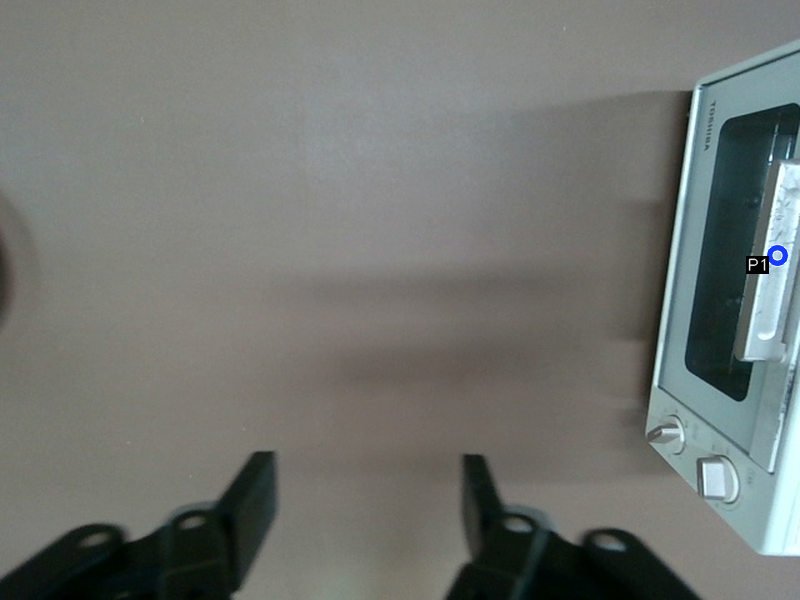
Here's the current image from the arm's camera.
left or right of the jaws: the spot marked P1 right
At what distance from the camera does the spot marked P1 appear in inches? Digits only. 12.5
